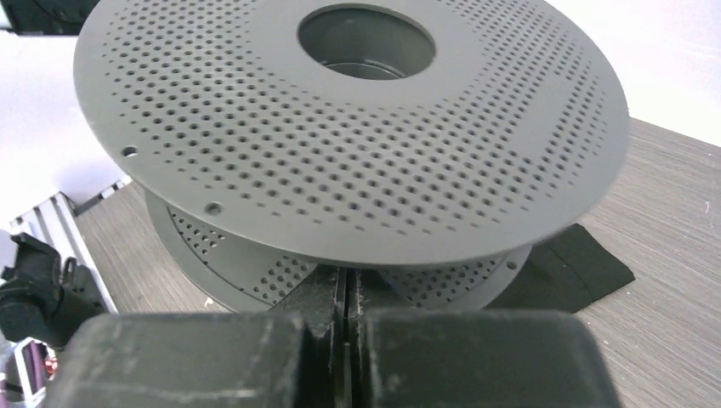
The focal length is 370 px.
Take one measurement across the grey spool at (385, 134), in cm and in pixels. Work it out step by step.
True span ~ 16.8 cm
Opposite edges: (96, 134), (627, 134)
Span in the image = 627 - 96 = 531 px
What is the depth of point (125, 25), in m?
0.127
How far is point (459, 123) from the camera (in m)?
0.118
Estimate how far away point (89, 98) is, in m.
0.105
